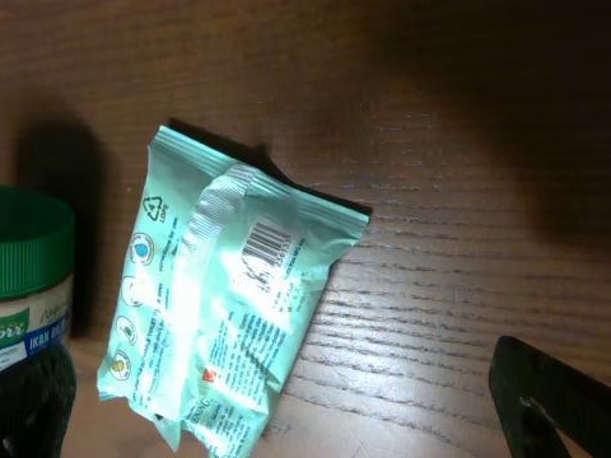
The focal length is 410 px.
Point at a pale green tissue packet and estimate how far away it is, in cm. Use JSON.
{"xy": [241, 239], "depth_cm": 14.1}
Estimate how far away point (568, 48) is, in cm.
10.9
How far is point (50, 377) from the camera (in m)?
0.09
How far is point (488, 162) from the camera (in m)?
0.12
